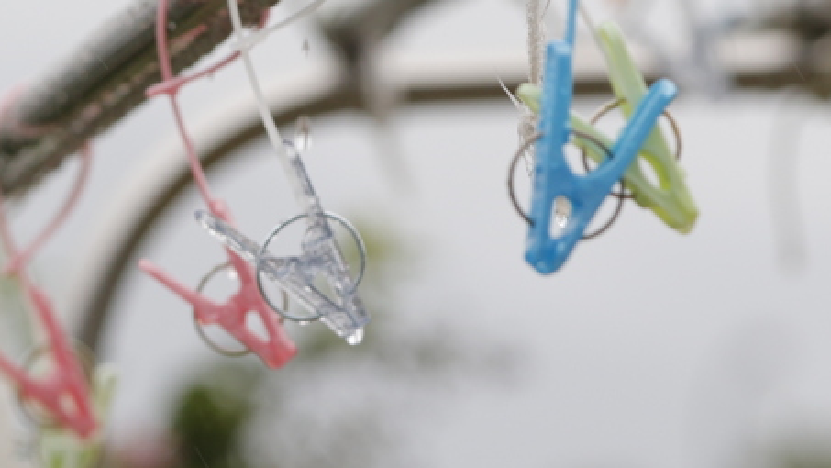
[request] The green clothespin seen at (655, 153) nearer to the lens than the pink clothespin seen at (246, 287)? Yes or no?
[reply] yes
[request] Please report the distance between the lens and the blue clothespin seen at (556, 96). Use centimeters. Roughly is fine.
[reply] 56 cm
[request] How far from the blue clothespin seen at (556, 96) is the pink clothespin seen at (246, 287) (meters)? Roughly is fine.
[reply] 0.15 m
